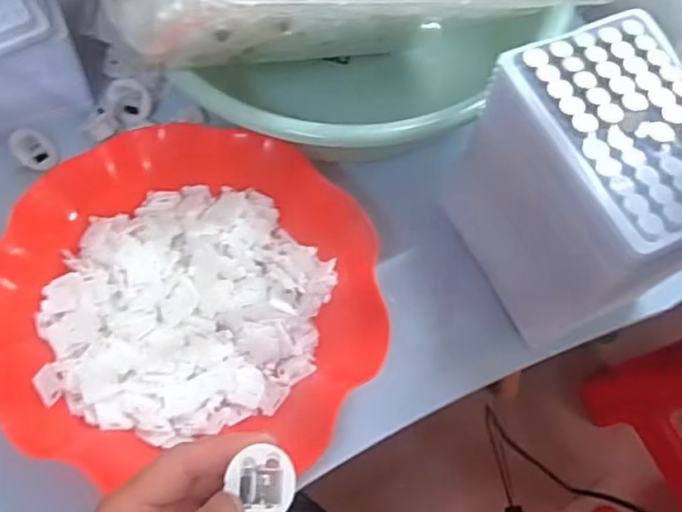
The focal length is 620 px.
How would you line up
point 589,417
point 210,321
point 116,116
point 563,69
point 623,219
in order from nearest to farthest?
point 623,219 → point 563,69 → point 210,321 → point 116,116 → point 589,417

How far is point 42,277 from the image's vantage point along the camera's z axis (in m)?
0.374

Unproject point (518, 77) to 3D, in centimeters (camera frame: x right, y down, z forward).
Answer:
(9.2, -9.3, 33.6)

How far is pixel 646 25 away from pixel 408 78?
0.209 m

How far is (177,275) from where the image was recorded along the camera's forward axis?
1.264ft

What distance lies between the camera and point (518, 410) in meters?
1.069

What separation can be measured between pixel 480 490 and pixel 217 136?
0.831 m

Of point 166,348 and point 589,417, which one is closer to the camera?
point 166,348

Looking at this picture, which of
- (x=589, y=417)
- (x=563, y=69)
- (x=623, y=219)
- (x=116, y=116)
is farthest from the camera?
(x=589, y=417)

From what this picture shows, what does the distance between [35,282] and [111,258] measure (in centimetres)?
4.8

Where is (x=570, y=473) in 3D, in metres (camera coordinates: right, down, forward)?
(0.392, 0.375, 1.064)

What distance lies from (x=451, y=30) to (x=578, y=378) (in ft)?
2.864

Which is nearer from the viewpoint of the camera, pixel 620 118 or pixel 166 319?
pixel 620 118

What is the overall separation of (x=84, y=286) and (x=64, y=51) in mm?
173

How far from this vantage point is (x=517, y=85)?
0.334 m

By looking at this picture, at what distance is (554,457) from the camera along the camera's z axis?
1074 millimetres

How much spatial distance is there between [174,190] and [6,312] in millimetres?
130

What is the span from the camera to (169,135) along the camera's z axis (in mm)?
391

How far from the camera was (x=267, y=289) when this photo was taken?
15.65 inches

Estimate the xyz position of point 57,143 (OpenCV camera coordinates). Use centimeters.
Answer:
(-21.3, -8.4, 45.5)

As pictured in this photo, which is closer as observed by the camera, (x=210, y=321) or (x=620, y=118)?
(x=620, y=118)

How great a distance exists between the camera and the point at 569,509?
1027 millimetres

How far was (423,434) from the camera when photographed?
110.9 centimetres
